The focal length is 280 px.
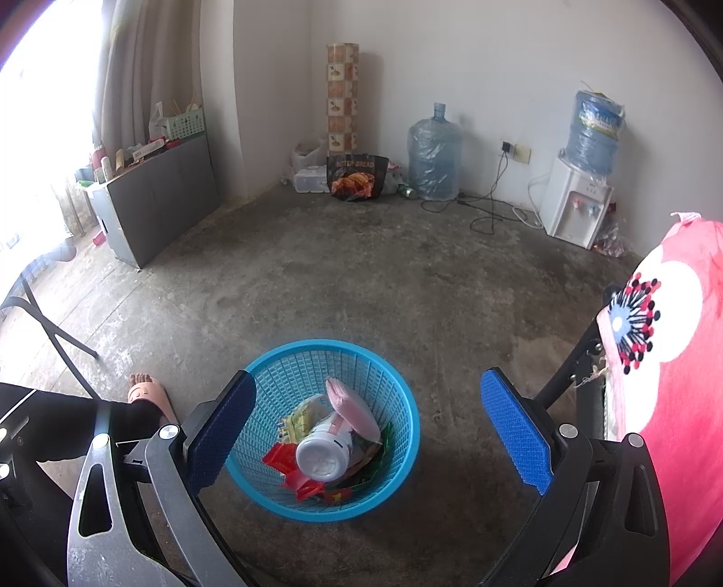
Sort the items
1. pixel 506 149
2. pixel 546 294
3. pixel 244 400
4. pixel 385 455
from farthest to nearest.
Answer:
pixel 506 149, pixel 546 294, pixel 385 455, pixel 244 400

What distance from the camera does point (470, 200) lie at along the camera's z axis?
4.257 feet

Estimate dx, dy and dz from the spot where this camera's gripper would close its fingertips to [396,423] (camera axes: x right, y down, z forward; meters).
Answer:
(0.038, 0.137, 0.228)

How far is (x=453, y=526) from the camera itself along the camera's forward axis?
0.349m

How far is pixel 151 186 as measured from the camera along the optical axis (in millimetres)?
810

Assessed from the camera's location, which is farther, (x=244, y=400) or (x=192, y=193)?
(x=192, y=193)

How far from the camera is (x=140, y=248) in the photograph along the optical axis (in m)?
0.850

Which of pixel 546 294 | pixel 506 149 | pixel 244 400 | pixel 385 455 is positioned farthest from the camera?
pixel 506 149

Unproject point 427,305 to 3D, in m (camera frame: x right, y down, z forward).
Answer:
(0.160, 0.021, 0.751)

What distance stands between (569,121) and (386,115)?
3.245 feet

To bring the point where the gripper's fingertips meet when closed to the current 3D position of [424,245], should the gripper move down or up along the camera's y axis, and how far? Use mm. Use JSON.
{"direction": "up", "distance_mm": 224}

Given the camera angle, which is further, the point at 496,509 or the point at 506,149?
the point at 506,149

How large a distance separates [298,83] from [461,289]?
144.1cm

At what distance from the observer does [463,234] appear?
3.412 feet

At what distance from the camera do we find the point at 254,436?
0.347 meters

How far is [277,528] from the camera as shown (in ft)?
1.127

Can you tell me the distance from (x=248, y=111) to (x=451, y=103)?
39.57 inches

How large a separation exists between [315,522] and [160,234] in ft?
4.001

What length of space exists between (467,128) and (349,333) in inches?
47.59

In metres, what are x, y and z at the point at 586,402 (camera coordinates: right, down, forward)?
(0.294, 0.141, 0.271)

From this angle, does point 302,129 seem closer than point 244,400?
No

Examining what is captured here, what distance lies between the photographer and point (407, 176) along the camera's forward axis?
4.409ft

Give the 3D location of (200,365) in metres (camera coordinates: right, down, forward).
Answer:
(-0.418, 0.167, 0.587)

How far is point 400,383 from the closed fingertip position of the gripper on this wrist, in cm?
22.9

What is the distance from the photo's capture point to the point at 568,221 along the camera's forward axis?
1.022 metres

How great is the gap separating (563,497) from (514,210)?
4.931ft

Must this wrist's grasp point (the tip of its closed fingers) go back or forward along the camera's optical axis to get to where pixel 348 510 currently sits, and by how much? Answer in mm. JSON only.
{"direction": "forward", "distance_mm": 96}
